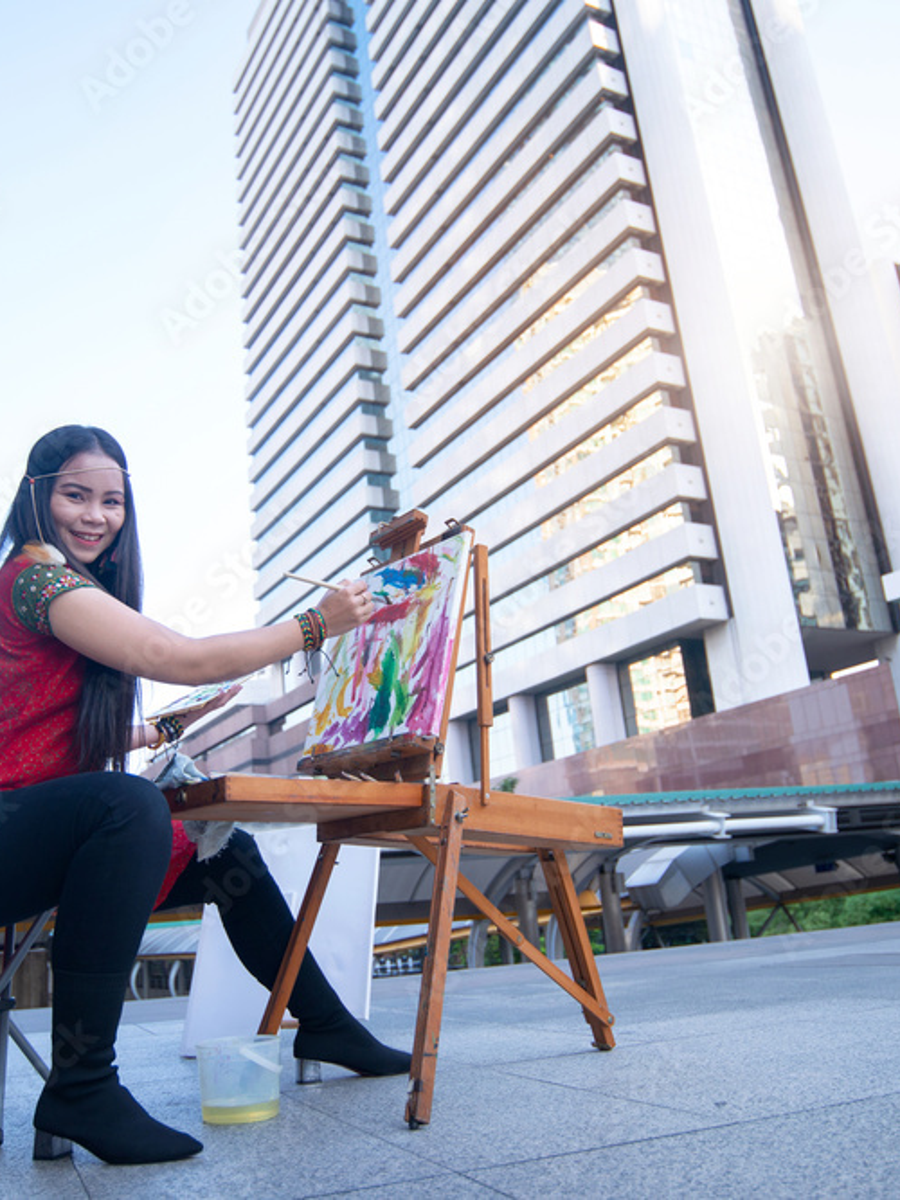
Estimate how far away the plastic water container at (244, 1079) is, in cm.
202.7
